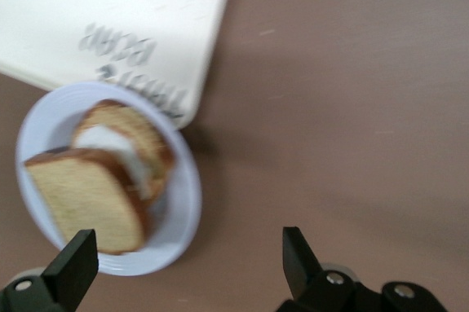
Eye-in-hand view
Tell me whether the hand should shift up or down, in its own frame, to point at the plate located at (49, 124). up
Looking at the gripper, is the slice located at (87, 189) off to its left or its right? left
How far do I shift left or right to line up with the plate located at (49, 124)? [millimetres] left by 165 mm
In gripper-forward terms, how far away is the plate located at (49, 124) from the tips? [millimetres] 187 mm
